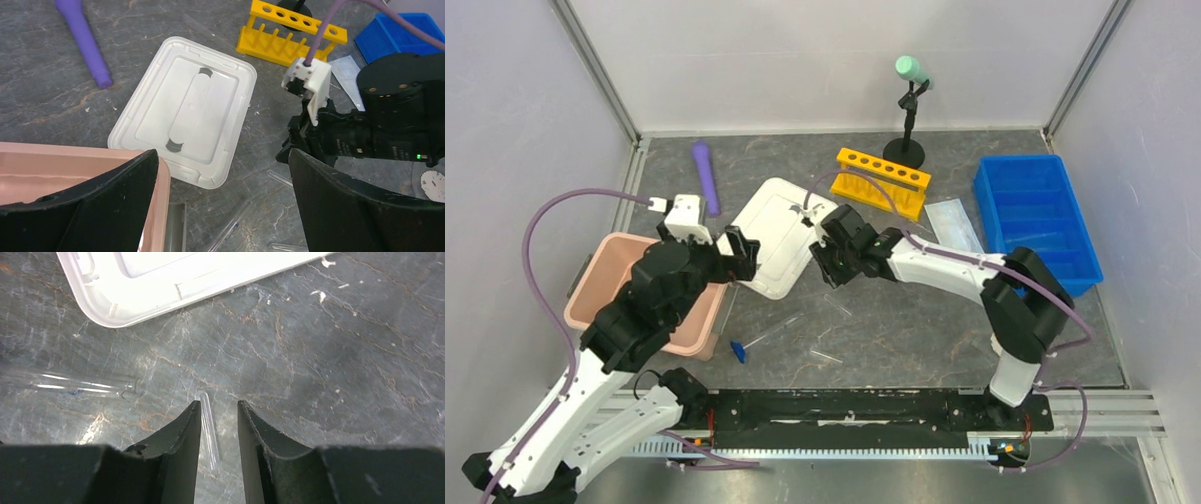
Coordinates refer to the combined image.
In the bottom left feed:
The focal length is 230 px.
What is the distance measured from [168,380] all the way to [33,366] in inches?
5.51

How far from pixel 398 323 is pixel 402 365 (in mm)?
35

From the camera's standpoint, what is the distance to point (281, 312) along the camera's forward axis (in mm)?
187

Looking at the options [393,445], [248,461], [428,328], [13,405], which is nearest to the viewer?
[248,461]

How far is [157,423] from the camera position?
224 millimetres

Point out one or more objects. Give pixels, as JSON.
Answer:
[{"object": "thin clear tube", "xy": [208, 433]}]

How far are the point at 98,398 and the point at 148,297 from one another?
11.4 centimetres

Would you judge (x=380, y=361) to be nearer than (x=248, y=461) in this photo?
No

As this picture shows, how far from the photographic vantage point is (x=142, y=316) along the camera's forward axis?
18.9 cm

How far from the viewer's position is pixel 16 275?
205 mm

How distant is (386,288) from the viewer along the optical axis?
0.570 ft

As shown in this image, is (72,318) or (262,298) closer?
(262,298)

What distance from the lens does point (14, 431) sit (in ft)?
0.807

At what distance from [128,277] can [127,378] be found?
0.297 feet

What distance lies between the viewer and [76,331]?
211mm

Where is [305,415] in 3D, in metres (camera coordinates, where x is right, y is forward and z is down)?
(0.076, 0.205, 0.033)

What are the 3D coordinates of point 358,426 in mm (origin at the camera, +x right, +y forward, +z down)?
(123, 201, 42)

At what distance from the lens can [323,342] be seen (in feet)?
0.617
